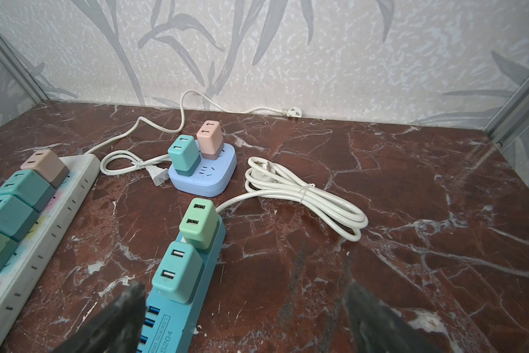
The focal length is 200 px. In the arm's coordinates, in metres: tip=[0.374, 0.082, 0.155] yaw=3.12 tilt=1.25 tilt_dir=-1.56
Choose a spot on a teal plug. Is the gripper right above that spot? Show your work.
Teal plug: at (177, 272)
Going straight down, the gripper lands at: (255, 342)
Error right in the picture ≈ -0.063 m
Error up in the picture ≈ 0.038 m
Picture right, in the arm's axes = (cos(yaw), sin(yaw)) = (cos(3.12), sin(3.12)) = (-1.000, 0.022)
Picture up, in the arm's axes = (-sin(yaw), cos(yaw)) = (-0.022, -1.000)
Move = error right × picture right + error up × picture up = -0.063 × (-1.000, 0.022) + 0.038 × (-0.022, -1.000) = (0.062, -0.039) m
Target = tip + move = (0.374, 0.082) + (0.062, -0.039) = (0.436, 0.043) m
Distance to move = √(0.062² + (-0.039)²) = 0.073 m
Lined up (within 0.02 m)? 0.073 ≥ 0.02, so no
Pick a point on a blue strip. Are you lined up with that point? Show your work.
Blue strip: at (166, 330)
Going straight down, the gripper lands at: (255, 342)
Error right in the picture ≈ -0.081 m
Error up in the picture ≈ 0.006 m
Picture right, in the arm's axes = (cos(yaw), sin(yaw)) = (cos(3.12), sin(3.12)) = (-1.000, 0.022)
Picture up, in the arm's axes = (-sin(yaw), cos(yaw)) = (-0.022, -1.000)
Move = error right × picture right + error up × picture up = -0.081 × (-1.000, 0.022) + 0.006 × (-0.022, -1.000) = (0.081, -0.008) m
Target = tip + move = (0.374, 0.082) + (0.081, -0.008) = (0.455, 0.074) m
Distance to move = √(0.081² + (-0.008)²) = 0.081 m
Lined up (within 0.02 m)? 0.081 ≥ 0.02, so no
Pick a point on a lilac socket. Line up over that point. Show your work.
Lilac socket: at (212, 179)
Going straight down, the gripper lands at: (255, 342)
Error right in the picture ≈ -0.054 m
Error up in the picture ≈ 0.183 m
Picture right, in the arm's axes = (cos(yaw), sin(yaw)) = (cos(3.12), sin(3.12)) = (-1.000, 0.022)
Picture up, in the arm's axes = (-sin(yaw), cos(yaw)) = (-0.022, -1.000)
Move = error right × picture right + error up × picture up = -0.054 × (-1.000, 0.022) + 0.183 × (-0.022, -1.000) = (0.050, -0.184) m
Target = tip + move = (0.374, 0.082) + (0.050, -0.184) = (0.424, -0.102) m
Distance to move = √(0.050² + (-0.184)²) = 0.191 m
Lined up before moving (within 0.02 m)? 0.191 ≥ 0.02, so no
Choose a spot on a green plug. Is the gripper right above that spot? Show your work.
Green plug: at (199, 225)
Going straight down, the gripper lands at: (255, 342)
Error right in the picture ≈ -0.050 m
Error up in the picture ≈ 0.080 m
Picture right, in the arm's axes = (cos(yaw), sin(yaw)) = (cos(3.12), sin(3.12)) = (-1.000, 0.022)
Picture up, in the arm's axes = (-sin(yaw), cos(yaw)) = (-0.022, -1.000)
Move = error right × picture right + error up × picture up = -0.050 × (-1.000, 0.022) + 0.080 × (-0.022, -1.000) = (0.048, -0.081) m
Target = tip + move = (0.374, 0.082) + (0.048, -0.081) = (0.422, 0.001) m
Distance to move = √(0.048² + (-0.081)²) = 0.094 m
Lined up (within 0.02 m)? 0.094 ≥ 0.02, so no
